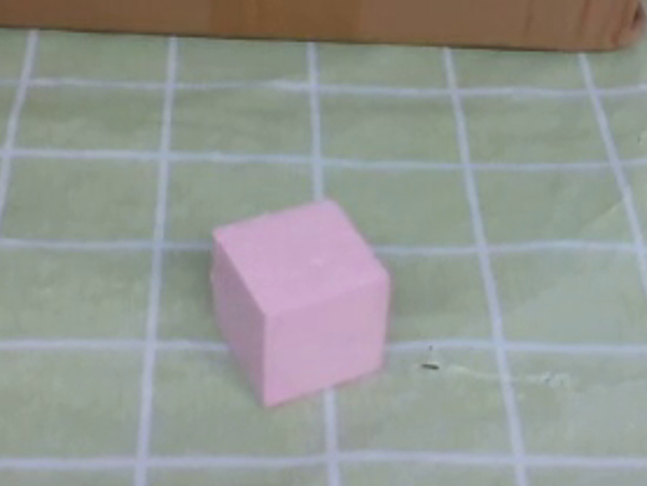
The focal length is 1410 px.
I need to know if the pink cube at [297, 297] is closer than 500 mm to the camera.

Yes.

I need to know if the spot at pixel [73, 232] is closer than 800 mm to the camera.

Yes.

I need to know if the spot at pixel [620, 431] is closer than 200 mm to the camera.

No.

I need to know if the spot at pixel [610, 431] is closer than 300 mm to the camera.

No.

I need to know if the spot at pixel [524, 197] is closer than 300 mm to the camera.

No.

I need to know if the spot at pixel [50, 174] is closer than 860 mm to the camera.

Yes.

